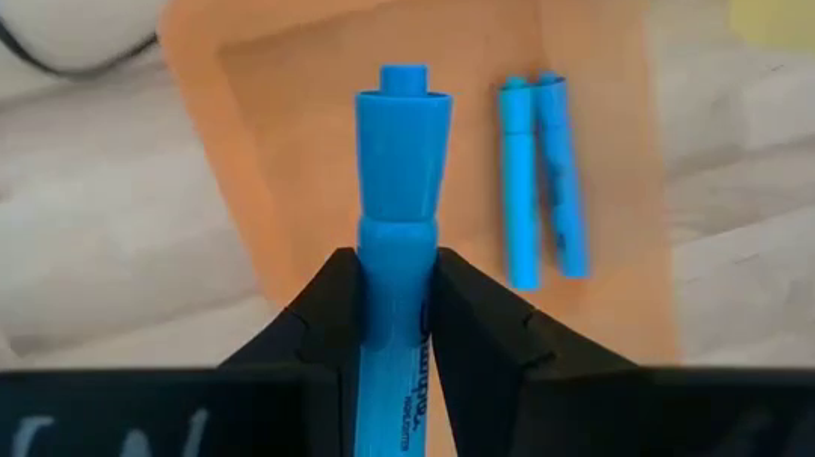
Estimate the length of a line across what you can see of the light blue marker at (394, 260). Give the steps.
Actual size ≈ 1.4 cm
Endpoints: (359, 260), (435, 260)
Size in the image = 435 − 359 = 76 px
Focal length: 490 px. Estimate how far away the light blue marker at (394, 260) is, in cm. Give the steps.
Depth = focal length × actual size ÷ size in the image = 490 × 1.4 ÷ 76 = 9.0 cm
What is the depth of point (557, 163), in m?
0.27
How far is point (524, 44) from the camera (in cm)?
26.0
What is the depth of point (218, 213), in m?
0.27
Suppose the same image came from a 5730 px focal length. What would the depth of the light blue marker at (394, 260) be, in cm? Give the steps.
Depth = focal length × actual size ÷ size in the image = 5730 × 1.4 ÷ 76 = 105.6 cm
